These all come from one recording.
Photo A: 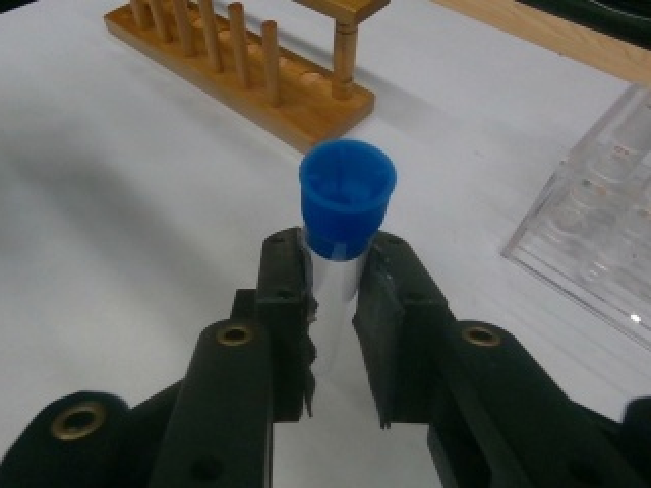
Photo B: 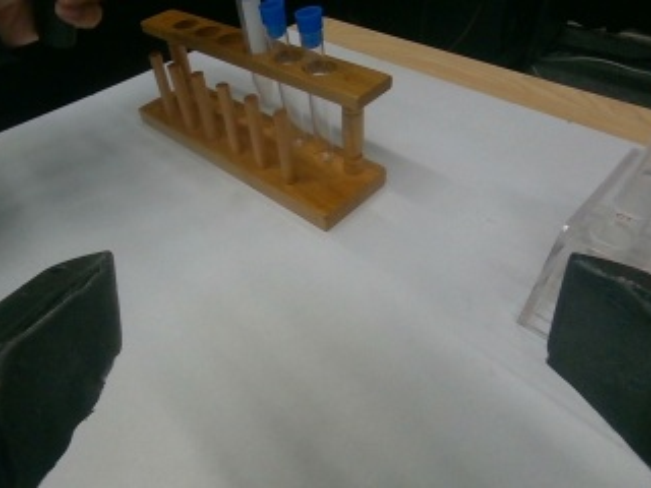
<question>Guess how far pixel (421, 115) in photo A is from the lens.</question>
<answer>32.4 centimetres.</answer>
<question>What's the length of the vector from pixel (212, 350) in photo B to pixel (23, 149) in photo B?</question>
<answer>31.2 centimetres.</answer>
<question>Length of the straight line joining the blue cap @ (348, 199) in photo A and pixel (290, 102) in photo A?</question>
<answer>24.6 centimetres.</answer>
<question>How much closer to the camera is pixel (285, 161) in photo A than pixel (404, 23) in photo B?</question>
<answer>120.3 centimetres.</answer>
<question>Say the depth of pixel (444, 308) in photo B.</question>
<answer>25.9 centimetres.</answer>
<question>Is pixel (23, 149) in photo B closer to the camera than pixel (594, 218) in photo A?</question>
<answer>Nope.</answer>
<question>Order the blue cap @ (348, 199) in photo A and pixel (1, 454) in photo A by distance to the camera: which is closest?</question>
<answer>The blue cap @ (348, 199) in photo A.</answer>
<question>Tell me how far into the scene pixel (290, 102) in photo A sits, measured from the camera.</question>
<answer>30.2 centimetres.</answer>
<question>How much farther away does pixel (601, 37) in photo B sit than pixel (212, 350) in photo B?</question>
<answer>160.0 centimetres.</answer>
